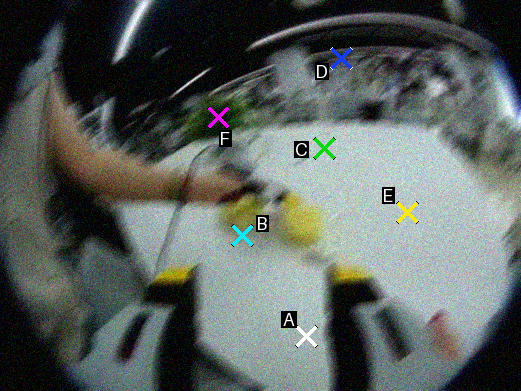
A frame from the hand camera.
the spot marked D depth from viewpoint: 3.855 meters
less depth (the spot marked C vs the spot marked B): The spot marked B
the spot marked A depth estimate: 0.162 meters
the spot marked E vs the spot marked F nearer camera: The spot marked E
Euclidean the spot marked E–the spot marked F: 0.819 meters
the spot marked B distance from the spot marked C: 0.500 meters
